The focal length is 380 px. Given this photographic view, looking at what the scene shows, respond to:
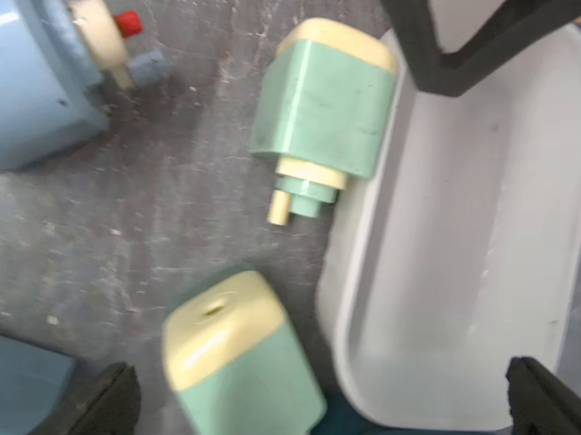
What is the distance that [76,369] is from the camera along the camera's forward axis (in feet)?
0.74

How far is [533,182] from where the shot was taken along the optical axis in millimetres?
286

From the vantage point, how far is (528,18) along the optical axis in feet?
0.27

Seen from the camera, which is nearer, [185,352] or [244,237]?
[185,352]

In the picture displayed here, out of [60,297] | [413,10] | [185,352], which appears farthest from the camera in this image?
[60,297]

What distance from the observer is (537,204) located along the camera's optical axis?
0.28 meters

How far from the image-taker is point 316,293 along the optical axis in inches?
10.44

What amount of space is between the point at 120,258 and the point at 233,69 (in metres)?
0.12

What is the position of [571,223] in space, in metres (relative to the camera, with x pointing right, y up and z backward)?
(0.200, -0.003, -0.254)

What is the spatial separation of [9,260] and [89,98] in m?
0.11

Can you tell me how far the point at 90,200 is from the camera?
219 mm

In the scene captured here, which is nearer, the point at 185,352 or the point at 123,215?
the point at 185,352

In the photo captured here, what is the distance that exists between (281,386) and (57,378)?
10.9 cm

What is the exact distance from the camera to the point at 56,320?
0.22 meters

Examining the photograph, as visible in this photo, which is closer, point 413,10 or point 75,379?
point 413,10

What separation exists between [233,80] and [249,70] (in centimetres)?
1.2

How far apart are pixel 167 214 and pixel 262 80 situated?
0.10m

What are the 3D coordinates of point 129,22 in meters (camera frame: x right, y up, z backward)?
(-0.066, 0.076, -0.155)

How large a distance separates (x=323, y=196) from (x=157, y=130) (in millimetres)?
108

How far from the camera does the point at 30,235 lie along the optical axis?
8.38 inches

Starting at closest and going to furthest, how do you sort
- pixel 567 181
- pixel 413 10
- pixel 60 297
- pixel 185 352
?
pixel 413 10, pixel 185 352, pixel 60 297, pixel 567 181

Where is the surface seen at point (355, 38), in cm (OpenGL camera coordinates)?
(3.1, 8.0, -17.1)

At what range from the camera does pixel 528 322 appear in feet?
0.86
